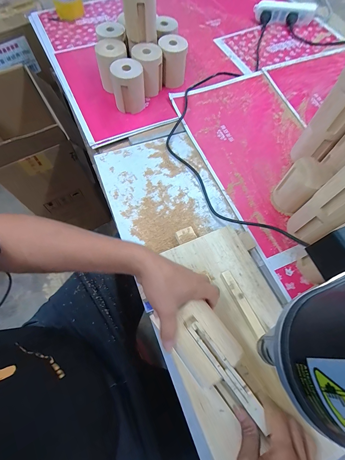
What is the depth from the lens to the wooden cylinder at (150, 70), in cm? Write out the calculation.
Opposite edges: (140, 43), (158, 94)
Physical span parallel to the image plane ≈ 14.8 cm
Span in the image = √((158 - 140)² + (94 - 43)²) = 54 px
Focal length ≈ 230 px
Depth = focal length · physical span / span in the image = 230 · 14.8 / 54 = 63.0 cm
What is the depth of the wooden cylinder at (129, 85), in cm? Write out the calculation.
Opposite edges: (124, 58), (132, 114)
Physical span parallel to the image plane ≈ 14.8 cm
Span in the image = √((132 - 124)² + (114 - 58)²) = 57 px
Depth = focal length · physical span / span in the image = 230 · 14.8 / 57 = 59.7 cm
